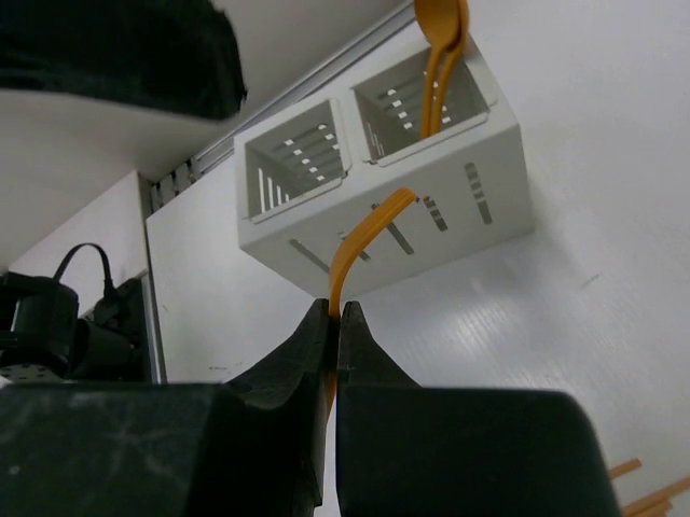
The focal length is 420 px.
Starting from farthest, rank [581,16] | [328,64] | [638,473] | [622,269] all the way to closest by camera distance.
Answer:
[328,64] > [581,16] > [622,269] > [638,473]

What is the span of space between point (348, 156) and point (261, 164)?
0.092 m

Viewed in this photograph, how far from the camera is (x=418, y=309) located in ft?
1.138

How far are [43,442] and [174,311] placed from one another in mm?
476

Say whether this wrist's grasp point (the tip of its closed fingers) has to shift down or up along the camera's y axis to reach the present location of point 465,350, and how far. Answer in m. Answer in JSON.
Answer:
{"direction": "down", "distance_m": 0.052}

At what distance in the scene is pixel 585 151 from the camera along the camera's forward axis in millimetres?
343

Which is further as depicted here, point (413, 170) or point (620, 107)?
point (620, 107)

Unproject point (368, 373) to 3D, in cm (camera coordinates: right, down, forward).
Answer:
(0.3, 2.3, 8.2)

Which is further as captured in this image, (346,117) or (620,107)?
(620,107)

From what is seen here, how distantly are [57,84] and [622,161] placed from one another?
1.209ft

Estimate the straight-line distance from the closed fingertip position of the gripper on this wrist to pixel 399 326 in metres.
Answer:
0.208

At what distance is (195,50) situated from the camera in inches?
2.12

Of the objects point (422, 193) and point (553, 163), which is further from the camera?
point (553, 163)

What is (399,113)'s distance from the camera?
1.061 ft

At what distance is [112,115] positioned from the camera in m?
0.550

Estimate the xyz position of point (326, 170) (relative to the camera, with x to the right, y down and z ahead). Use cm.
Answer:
(-2.5, -7.3, 36.5)

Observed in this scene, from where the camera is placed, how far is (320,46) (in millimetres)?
578

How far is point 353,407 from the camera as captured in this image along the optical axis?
0.032 m

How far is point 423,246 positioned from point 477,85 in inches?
4.71

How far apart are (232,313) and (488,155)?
0.982ft

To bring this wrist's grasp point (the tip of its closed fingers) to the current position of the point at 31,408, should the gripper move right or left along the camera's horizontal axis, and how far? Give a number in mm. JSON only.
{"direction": "left", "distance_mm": 19}

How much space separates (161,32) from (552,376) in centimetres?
30.2

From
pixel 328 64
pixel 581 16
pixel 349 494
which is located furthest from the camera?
pixel 328 64

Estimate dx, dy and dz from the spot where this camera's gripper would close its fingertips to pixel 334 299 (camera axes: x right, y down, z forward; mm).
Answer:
(-1, -5, -13)

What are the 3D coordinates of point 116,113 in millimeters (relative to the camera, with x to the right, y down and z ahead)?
(-311, -186, 549)

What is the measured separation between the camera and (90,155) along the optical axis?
58.2 cm

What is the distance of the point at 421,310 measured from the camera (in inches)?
13.62
